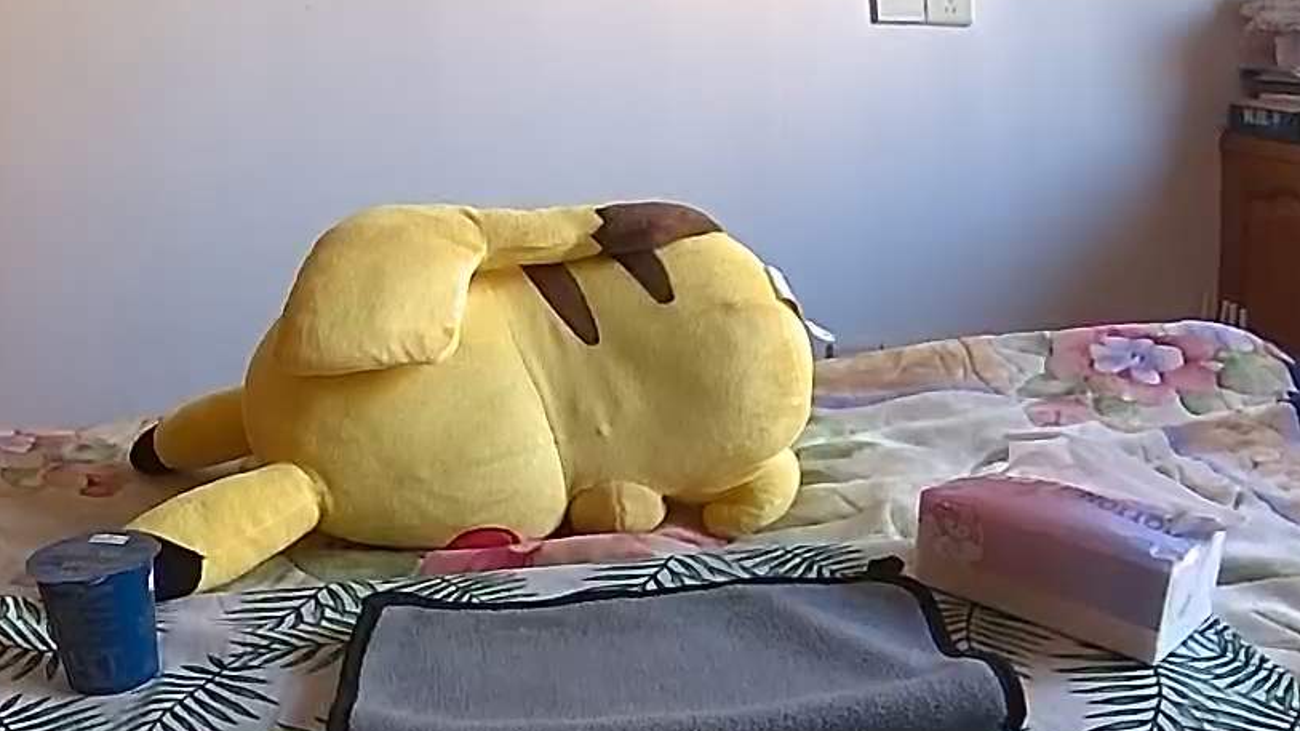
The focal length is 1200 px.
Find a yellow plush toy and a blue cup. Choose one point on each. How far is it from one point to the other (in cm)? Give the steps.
Yellow plush toy: pixel (520, 371), depth ≈ 73.4 cm
Blue cup: pixel (93, 581), depth ≈ 52.5 cm
Offset in the image plane ≈ 23.5 cm
Depth offset = 73.4 - 52.5 = 20.9 cm
Distance = sqrt(offset in the image plane^2 + depth offset^2) = sqrt(23.5^2 + 20.9^2) = 31.4 cm
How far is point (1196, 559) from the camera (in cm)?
50.2
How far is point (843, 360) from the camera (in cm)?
102.0
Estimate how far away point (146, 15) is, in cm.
154.4
